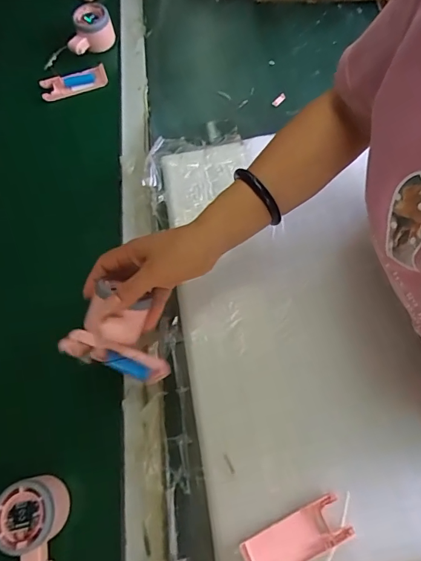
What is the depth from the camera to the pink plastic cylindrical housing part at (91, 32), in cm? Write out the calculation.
Edge pixels: (95, 2), (95, 54)
Actual size across the line of sight ≈ 8.3 cm
Size in the image = 54 − 2 = 52 px
Focal length ≈ 410 px
Depth = focal length × actual size / size in the image = 410 × 8.3 / 52 = 65.4 cm
